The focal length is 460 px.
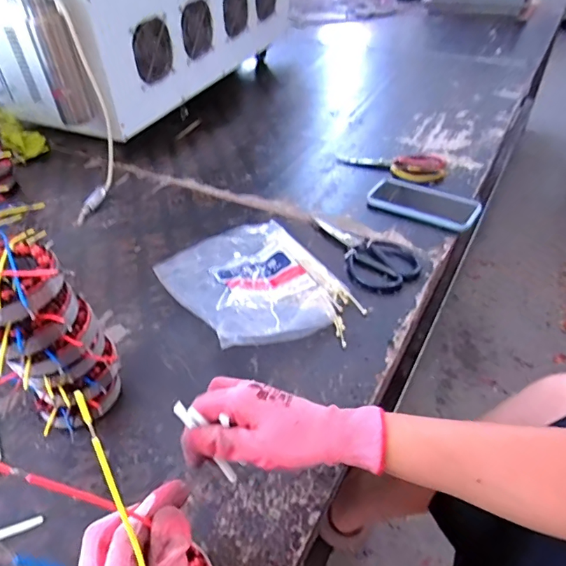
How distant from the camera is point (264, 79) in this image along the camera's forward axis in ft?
4.33

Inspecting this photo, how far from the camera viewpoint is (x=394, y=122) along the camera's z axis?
104.8 cm

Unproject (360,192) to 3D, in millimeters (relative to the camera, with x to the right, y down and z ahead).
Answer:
(134, -158, 812)

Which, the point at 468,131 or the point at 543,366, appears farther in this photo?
the point at 543,366

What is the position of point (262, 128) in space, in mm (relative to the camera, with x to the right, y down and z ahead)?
(-47, -351, 1049)

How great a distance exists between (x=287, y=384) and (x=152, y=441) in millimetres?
158

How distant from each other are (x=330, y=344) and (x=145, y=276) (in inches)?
11.49

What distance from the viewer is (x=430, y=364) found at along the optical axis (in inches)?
46.78

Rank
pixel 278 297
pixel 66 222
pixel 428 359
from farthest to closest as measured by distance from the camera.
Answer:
pixel 428 359 → pixel 66 222 → pixel 278 297

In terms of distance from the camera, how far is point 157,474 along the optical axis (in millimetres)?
441

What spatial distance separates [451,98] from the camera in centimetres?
112.4

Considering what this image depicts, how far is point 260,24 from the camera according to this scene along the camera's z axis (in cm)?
123.1

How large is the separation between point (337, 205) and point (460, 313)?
70.5cm

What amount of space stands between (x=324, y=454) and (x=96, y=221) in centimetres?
59.9

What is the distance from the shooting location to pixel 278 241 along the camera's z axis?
693 mm

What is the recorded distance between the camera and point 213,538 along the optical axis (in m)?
0.40

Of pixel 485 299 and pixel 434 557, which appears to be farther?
pixel 485 299

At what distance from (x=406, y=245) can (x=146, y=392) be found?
42.0cm

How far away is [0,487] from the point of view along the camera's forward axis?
434mm

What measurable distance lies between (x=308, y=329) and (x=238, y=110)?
797 millimetres

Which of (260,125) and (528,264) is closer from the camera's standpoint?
(260,125)

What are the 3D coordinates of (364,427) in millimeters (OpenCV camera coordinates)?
(60, 107, 346)

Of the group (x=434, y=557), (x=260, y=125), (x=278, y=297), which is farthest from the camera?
(x=260, y=125)
